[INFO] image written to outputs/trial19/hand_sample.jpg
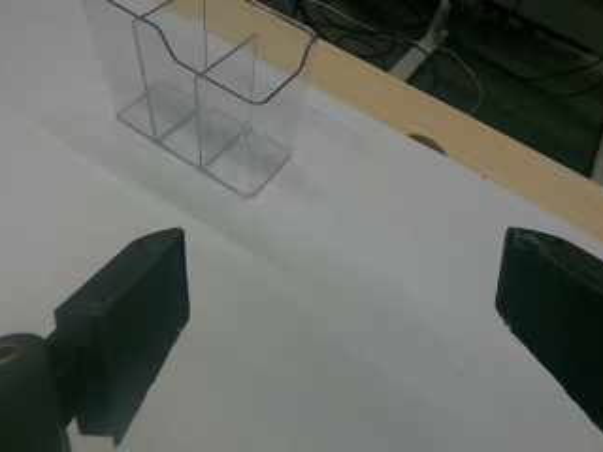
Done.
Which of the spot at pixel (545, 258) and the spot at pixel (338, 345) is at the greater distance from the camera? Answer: the spot at pixel (338, 345)
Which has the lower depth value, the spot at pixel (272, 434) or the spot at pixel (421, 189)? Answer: the spot at pixel (272, 434)
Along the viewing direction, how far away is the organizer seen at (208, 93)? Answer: 23.1 centimetres
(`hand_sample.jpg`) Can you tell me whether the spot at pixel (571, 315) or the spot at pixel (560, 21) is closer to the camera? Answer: the spot at pixel (571, 315)
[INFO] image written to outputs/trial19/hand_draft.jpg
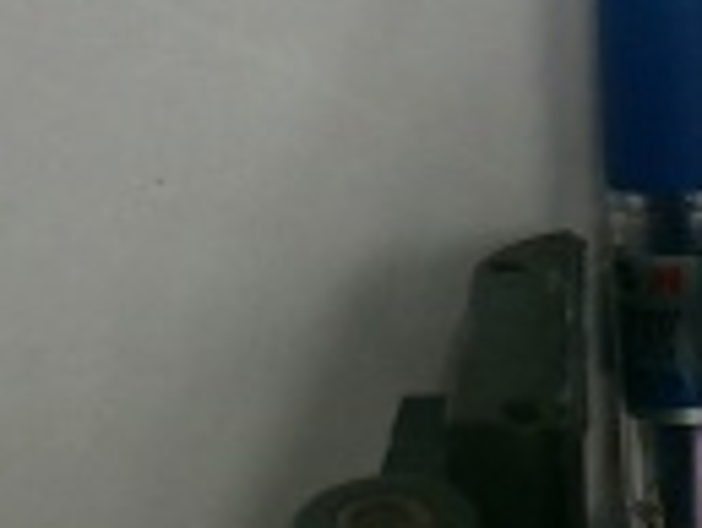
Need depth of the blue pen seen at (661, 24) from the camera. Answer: 9.0 centimetres
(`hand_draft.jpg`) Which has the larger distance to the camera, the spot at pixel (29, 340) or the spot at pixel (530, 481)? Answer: the spot at pixel (29, 340)
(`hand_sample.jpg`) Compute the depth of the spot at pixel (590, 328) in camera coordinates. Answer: 6.9 centimetres
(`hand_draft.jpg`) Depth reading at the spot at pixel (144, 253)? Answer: 10.5 centimetres
